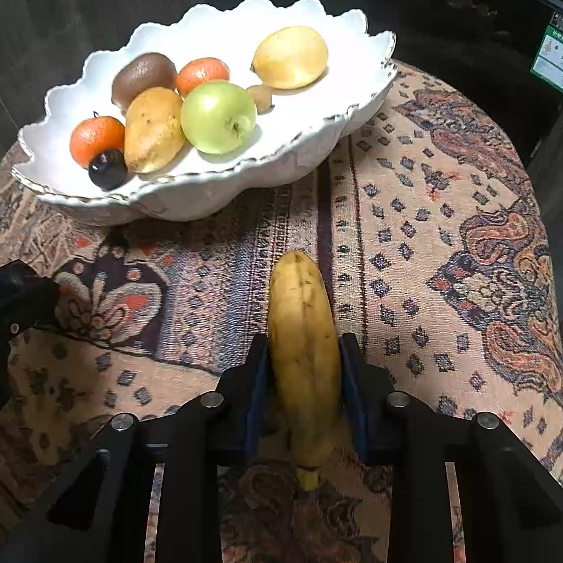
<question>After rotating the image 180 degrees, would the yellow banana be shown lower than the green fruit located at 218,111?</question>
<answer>no</answer>
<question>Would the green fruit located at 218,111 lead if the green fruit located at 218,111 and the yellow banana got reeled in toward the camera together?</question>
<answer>no</answer>
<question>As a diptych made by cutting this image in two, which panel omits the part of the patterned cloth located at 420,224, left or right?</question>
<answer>left</answer>
